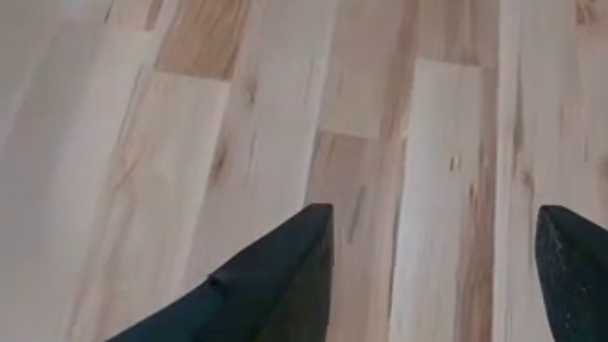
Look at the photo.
The surface at (283, 15) is at a depth of thirty-one centimetres.
From the viewpoint of this photo, the surface at (15, 324) is twenty-six centimetres away.
The surface at (15, 324) lies at a distance from the surface at (466, 84) of about twenty-three centimetres.
The direct distance between the surface at (276, 143) and the surface at (283, 15) works out to seven centimetres.
Relative to the camera, the surface at (137, 287) sits at a depth of twenty-six centimetres.
The camera sees the surface at (346, 328) at a depth of twenty-six centimetres.
From the surface at (137, 287) to the surface at (237, 311) it is twenty centimetres.
When the surface at (237, 311) and the surface at (276, 143) are compared by camera distance, the farther is the surface at (276, 143).
